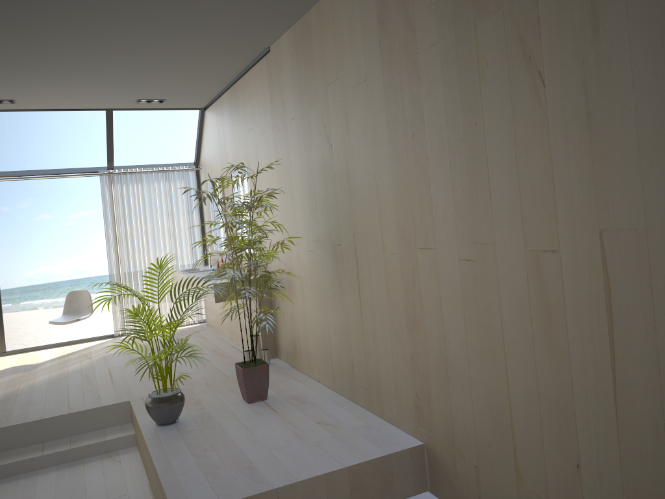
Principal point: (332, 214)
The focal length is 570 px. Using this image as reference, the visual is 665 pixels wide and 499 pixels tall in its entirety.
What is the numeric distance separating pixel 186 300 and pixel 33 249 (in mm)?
10646

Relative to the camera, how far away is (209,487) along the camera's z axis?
288 centimetres

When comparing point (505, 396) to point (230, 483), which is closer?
point (505, 396)

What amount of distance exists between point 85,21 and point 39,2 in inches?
15.2

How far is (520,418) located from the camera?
8.07ft

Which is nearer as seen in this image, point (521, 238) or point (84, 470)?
point (521, 238)

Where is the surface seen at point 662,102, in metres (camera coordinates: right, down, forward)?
(1.01, -0.35, 1.76)

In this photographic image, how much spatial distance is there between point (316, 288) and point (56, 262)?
46.4 feet

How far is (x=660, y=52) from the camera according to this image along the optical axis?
176 centimetres

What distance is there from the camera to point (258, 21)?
13.8ft

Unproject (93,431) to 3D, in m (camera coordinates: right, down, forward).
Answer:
(-1.81, 1.64, 4.36)

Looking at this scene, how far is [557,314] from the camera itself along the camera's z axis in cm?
222

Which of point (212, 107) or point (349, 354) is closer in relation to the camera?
point (349, 354)

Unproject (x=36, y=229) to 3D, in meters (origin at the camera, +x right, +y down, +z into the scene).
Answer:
(-8.26, 0.41, 16.06)

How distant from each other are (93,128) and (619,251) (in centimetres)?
1697

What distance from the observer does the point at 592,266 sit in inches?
80.9

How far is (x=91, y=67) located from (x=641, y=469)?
4855 mm

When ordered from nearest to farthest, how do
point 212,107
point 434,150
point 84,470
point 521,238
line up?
point 521,238 < point 434,150 < point 84,470 < point 212,107

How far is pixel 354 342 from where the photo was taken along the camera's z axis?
3865mm

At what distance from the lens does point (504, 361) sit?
8.27ft

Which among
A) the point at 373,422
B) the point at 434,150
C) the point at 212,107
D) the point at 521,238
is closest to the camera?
the point at 521,238

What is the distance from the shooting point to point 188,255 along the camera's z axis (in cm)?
754

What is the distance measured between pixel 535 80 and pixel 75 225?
16.4 meters
